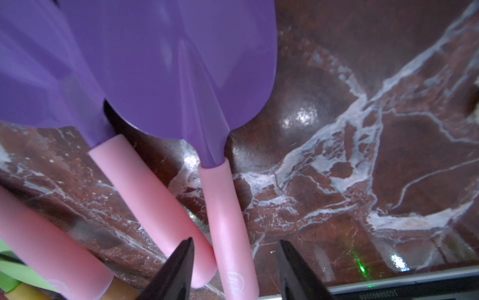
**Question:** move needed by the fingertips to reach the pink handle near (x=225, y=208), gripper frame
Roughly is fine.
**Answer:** 1 centimetre to the left / 2 centimetres up / 1 centimetre forward

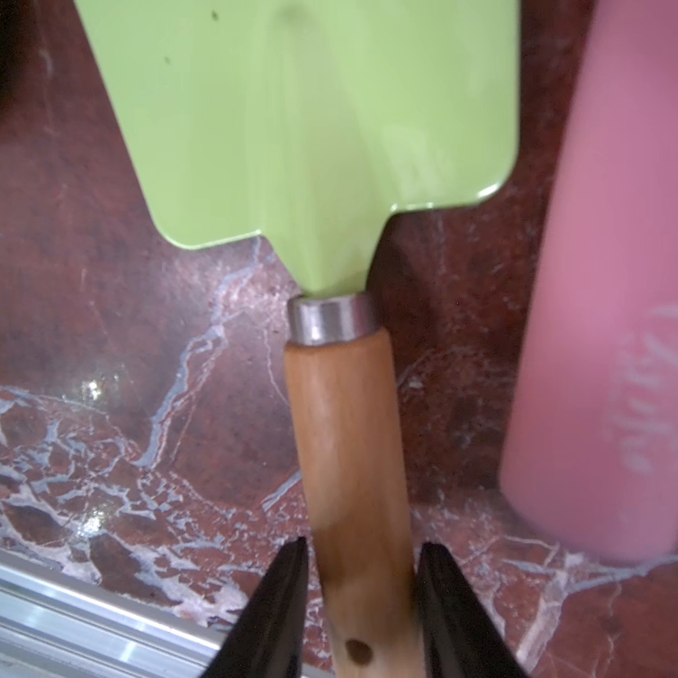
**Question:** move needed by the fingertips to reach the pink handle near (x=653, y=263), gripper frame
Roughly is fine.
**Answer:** 4 centimetres to the right / 7 centimetres up / 2 centimetres back

